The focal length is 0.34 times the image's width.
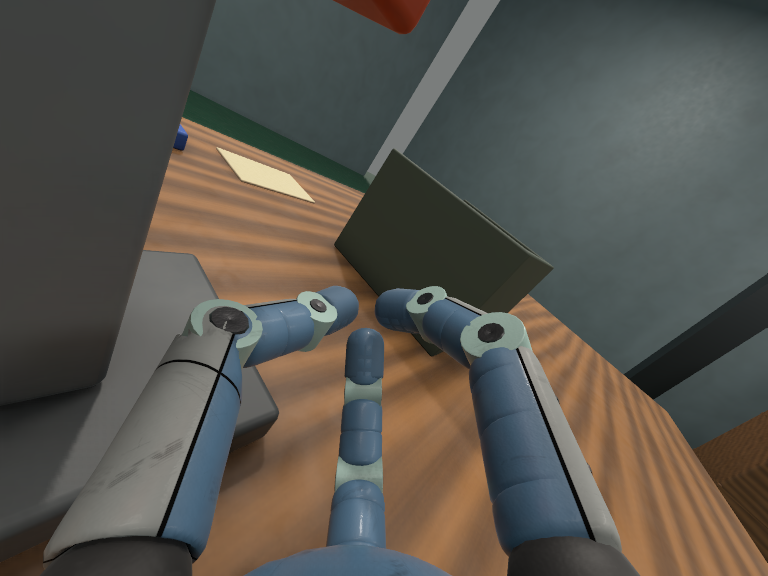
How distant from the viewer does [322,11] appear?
4249 millimetres

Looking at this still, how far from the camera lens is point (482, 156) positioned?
531.4 centimetres

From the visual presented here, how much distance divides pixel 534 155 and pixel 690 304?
304.6 centimetres

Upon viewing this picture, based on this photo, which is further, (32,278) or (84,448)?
(84,448)

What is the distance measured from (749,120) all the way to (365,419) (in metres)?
5.970

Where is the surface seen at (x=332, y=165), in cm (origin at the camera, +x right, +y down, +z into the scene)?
(-101.9, -242.5, 572.6)

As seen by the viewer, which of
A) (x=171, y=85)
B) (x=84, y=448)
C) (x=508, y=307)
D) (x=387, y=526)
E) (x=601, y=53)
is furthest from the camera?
(x=601, y=53)

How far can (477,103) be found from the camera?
17.569ft

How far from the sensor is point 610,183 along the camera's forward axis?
4.270m

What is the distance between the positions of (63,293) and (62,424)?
0.183ft

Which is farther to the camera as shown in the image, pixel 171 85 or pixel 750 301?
pixel 750 301

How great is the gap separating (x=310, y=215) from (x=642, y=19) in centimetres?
632.9

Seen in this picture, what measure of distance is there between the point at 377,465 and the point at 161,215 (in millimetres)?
282

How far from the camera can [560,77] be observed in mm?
4612

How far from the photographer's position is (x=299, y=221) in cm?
43.1

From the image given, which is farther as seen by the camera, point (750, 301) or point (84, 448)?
point (750, 301)

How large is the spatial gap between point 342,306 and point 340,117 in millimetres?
6459

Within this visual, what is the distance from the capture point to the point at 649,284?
403.9cm

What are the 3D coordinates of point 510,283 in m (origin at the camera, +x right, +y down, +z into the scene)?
(0.143, -0.005, 0.328)

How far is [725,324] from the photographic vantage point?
2647 mm

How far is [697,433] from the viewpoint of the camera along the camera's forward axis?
12.430ft

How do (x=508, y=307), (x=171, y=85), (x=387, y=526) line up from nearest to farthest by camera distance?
1. (x=171, y=85)
2. (x=387, y=526)
3. (x=508, y=307)

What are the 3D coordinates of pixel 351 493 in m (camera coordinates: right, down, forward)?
(-0.011, 0.072, 0.101)
